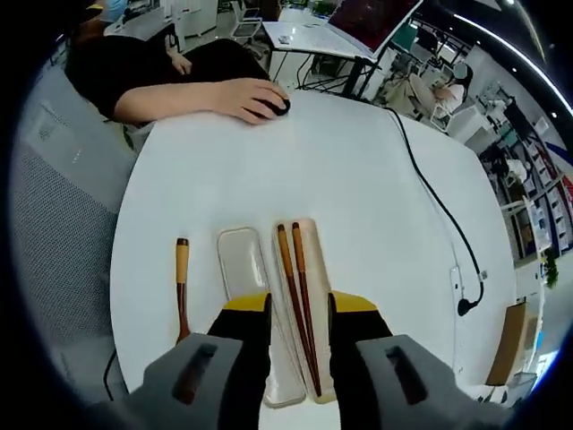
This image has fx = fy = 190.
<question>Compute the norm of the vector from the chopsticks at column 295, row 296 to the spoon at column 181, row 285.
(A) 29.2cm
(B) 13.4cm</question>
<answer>B</answer>
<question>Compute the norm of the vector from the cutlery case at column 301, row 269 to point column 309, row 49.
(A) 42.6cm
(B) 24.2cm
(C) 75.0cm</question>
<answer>A</answer>
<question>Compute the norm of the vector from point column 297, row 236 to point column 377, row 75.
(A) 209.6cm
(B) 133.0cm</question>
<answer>A</answer>
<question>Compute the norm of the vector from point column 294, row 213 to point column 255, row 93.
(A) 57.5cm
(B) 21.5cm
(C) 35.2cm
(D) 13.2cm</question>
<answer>B</answer>
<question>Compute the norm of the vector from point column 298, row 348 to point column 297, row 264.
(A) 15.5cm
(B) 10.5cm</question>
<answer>B</answer>
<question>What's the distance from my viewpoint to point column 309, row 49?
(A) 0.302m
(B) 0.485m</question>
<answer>A</answer>
